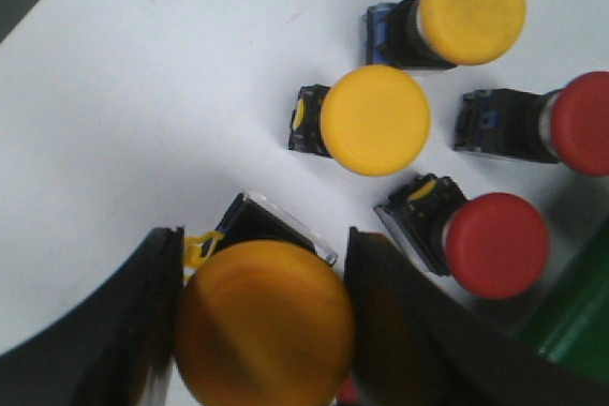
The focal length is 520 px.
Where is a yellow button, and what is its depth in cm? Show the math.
Position in the image: (376, 110)
Edges: (375, 65), (375, 175)
Size in the image = 175 - 65 = 110 px
True size ≈ 3.8 cm
Depth = focal length × true size / size in the image = 520 × 3.8 / 110 = 18.0 cm
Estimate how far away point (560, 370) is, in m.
0.072
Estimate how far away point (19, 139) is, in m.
0.235
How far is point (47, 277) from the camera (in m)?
0.238
